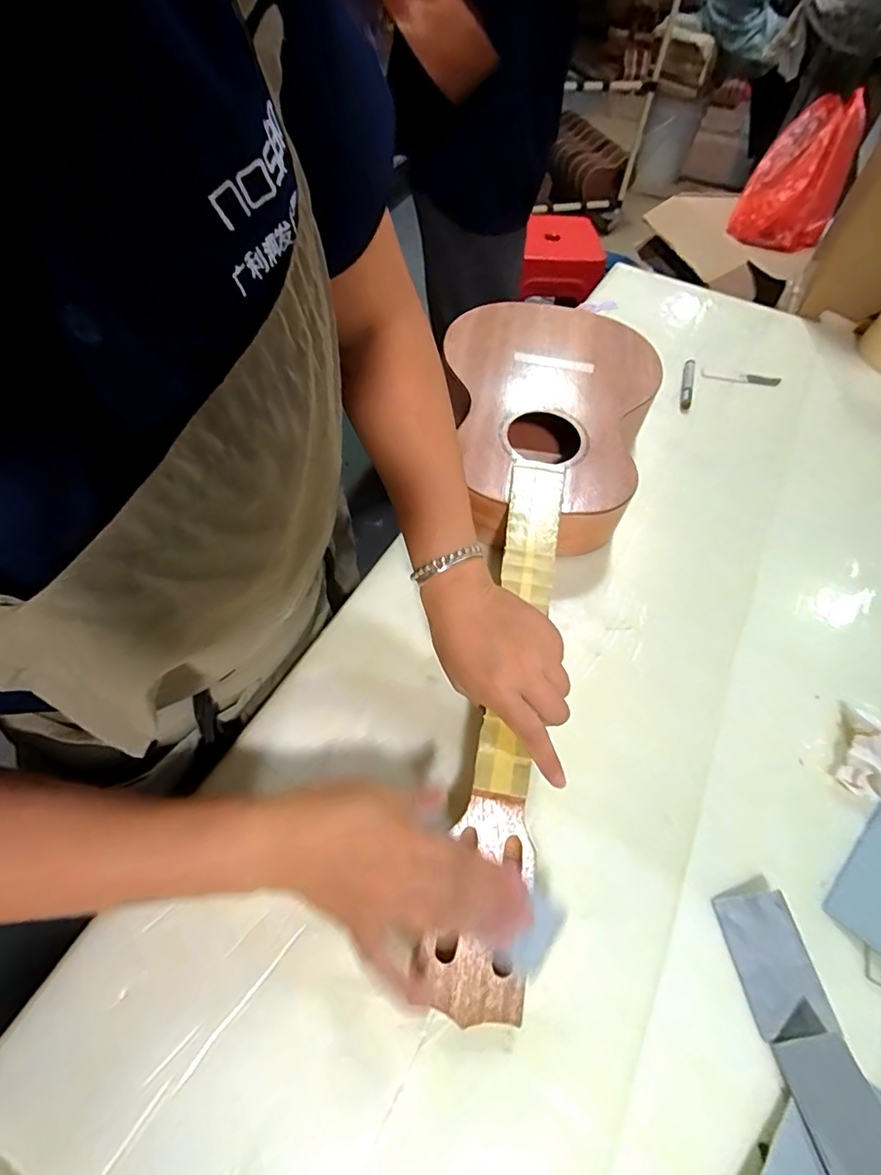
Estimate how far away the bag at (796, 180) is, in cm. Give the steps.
Edge pixels: (861, 87), (774, 251)
Physical size across the line of sight ≈ 38.5 cm
Apparent size = sqrt((861 - 774)^2 + (251 - 87)^2) = 186 px
Focal length ≈ 530 px
Depth = focal length * physical size / apparent size = 530 * 38.5 / 186 = 109.7 cm
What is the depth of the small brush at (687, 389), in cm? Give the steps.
Edge pixels: (690, 359), (684, 413)
Physical size across the line of sight ≈ 7.0 cm
Apparent size = sqrt((690 - 684)^2 + (413 - 359)^2) = 54 px
Depth = focal length * physical size / apparent size = 530 * 7.0 / 54 = 68.7 cm
